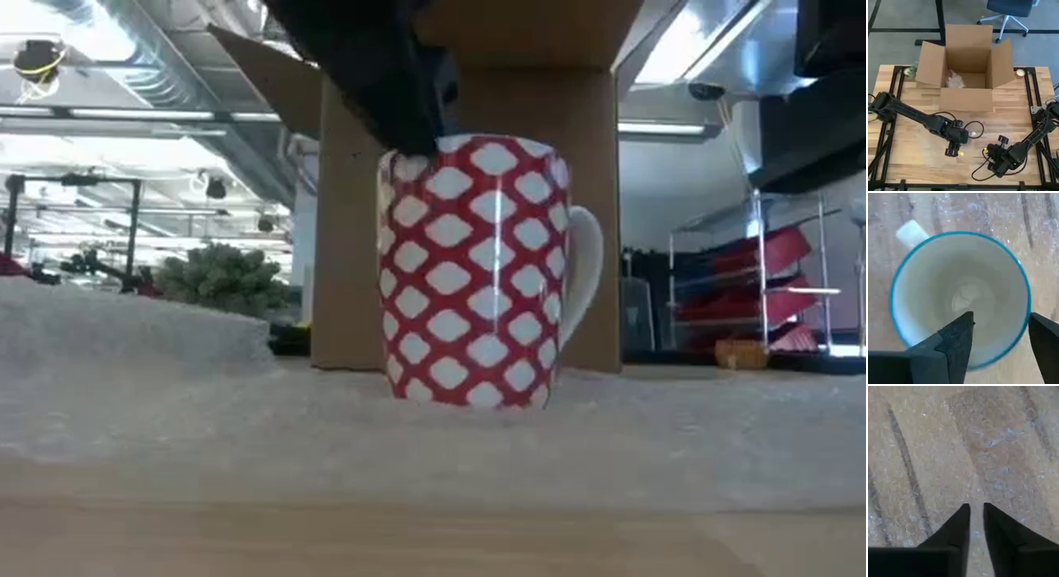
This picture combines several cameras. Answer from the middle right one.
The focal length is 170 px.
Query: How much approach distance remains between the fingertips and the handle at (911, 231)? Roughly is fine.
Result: 13 centimetres.
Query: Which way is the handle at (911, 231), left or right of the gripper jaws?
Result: Left.
